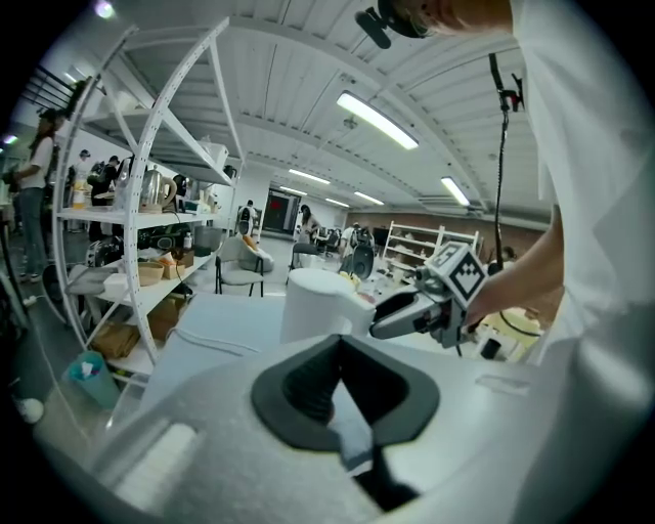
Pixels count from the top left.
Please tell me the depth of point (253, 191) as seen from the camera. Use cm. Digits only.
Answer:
478.7
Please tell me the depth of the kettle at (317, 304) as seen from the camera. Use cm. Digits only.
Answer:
24.8
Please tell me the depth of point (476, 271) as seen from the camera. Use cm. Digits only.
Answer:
17.6
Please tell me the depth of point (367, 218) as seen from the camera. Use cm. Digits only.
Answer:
611.7
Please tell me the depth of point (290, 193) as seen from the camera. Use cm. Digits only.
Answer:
529.0
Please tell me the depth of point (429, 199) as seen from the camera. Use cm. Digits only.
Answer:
392.2
